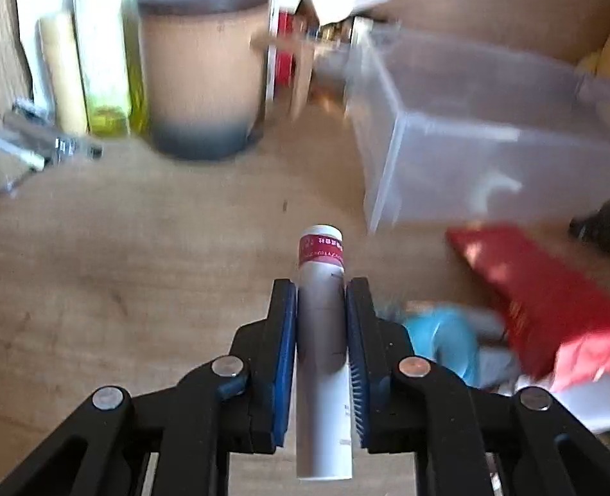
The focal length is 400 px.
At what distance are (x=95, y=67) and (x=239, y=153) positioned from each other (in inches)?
4.92

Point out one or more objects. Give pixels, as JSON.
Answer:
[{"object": "red band", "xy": [321, 250]}]

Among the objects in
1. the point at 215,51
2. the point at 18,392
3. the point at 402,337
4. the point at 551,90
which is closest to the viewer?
the point at 402,337

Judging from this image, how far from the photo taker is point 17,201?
0.219 m

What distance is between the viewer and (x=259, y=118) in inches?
10.06

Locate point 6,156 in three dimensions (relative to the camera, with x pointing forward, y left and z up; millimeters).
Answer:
(239, 237, 61)

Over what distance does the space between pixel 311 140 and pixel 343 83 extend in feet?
0.286

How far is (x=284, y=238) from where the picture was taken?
0.223 m

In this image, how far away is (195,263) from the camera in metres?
0.206

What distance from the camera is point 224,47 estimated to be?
198 millimetres

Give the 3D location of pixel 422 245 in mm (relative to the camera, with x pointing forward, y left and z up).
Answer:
(228, -70, 0)

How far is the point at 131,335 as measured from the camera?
17.3cm

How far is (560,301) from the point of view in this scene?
15.0 centimetres

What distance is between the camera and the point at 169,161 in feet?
0.854

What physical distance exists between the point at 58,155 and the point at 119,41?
97 mm

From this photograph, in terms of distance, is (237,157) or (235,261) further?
(237,157)

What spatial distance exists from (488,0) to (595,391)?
418 mm

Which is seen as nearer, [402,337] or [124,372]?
[402,337]
